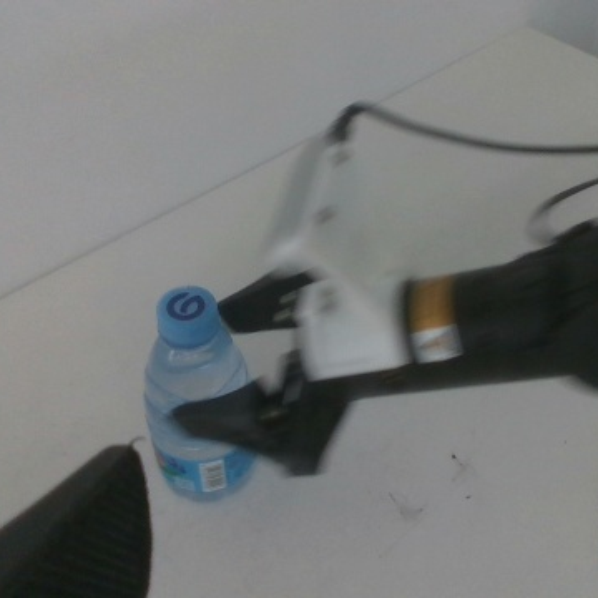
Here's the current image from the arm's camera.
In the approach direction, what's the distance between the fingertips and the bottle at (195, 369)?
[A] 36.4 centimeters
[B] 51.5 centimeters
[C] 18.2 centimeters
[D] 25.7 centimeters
D

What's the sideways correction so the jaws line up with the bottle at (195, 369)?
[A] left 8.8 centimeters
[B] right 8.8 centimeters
A

